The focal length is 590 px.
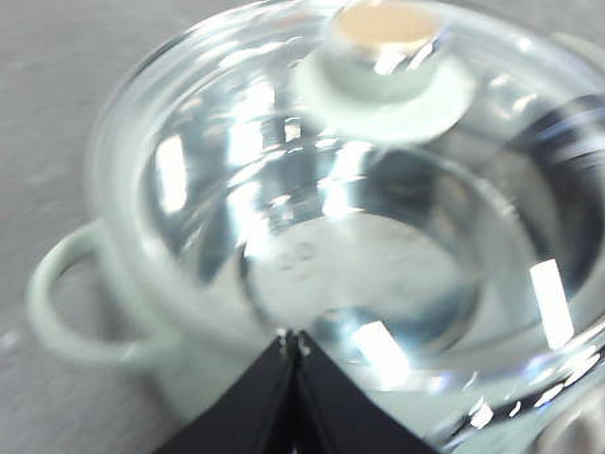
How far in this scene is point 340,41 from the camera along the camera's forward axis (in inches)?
8.28

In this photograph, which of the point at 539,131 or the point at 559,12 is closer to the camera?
the point at 539,131

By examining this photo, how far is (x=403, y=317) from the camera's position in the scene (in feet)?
1.087

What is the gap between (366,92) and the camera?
0.209 m

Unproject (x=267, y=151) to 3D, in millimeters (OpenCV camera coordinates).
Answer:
(-21, -45, 348)

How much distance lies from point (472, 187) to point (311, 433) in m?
0.258

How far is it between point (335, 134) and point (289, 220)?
151 mm

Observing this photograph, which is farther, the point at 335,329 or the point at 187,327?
the point at 335,329

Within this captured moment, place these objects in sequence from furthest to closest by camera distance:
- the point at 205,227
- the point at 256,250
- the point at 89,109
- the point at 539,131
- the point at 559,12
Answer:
the point at 559,12
the point at 89,109
the point at 256,250
the point at 205,227
the point at 539,131

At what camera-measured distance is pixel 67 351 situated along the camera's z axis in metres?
0.225

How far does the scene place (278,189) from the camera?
359 millimetres

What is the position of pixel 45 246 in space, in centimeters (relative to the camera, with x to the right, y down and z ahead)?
(-17.8, 1.4, 40.9)

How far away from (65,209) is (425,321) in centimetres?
26.8

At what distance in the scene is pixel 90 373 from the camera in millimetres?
350

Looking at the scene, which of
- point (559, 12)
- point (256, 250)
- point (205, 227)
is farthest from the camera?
point (559, 12)

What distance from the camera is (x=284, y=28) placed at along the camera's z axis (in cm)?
32.4

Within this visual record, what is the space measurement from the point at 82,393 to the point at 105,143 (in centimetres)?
15.5

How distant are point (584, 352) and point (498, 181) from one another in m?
0.130

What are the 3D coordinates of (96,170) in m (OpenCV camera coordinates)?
(-0.090, -0.025, 0.259)

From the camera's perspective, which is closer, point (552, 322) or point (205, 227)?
point (552, 322)

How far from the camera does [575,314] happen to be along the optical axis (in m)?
0.212

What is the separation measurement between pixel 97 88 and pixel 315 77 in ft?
1.164

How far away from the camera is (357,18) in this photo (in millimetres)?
218
